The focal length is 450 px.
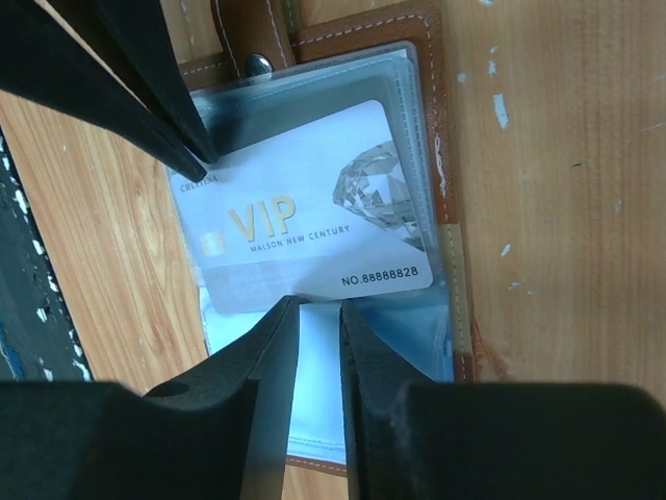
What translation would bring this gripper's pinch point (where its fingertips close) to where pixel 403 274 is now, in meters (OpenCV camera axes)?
(0.026, -0.012, -0.018)

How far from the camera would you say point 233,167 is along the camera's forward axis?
141 millimetres

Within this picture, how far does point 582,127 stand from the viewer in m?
0.109

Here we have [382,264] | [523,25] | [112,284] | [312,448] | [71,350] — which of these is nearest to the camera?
[523,25]

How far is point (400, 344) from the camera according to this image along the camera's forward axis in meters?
0.140

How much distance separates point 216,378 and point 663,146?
11.1 centimetres

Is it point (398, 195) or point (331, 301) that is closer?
point (398, 195)

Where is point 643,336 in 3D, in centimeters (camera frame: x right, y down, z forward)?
(8.4, 2.3, 11.9)

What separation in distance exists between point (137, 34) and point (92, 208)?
0.403 feet

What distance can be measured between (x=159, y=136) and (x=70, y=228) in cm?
11.9

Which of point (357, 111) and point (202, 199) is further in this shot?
point (202, 199)

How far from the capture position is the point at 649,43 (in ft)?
0.322

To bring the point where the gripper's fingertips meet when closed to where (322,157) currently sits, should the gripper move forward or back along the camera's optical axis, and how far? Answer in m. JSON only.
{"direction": "back", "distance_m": 0.021}

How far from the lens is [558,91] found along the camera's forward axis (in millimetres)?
108

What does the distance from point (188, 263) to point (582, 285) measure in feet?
0.456

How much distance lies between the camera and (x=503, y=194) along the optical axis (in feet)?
0.400

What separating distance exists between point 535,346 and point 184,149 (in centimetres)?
11.7

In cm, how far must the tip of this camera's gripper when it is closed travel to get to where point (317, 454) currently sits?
5.6

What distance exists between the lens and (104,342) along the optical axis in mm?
223

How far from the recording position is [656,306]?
116 mm

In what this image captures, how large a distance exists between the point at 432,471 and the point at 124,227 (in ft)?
0.612

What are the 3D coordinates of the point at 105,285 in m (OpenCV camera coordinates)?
(-0.105, 0.017, 0.207)

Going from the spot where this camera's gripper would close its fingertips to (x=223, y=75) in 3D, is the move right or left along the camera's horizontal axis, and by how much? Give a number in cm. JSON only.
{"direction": "left", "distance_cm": 2.8}

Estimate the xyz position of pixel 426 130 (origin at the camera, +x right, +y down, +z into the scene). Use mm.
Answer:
(24, -31, 117)

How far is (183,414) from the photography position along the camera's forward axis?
43mm

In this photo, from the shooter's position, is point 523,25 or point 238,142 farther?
point 238,142

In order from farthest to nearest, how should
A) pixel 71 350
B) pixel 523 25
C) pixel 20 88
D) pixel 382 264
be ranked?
1. pixel 71 350
2. pixel 382 264
3. pixel 523 25
4. pixel 20 88
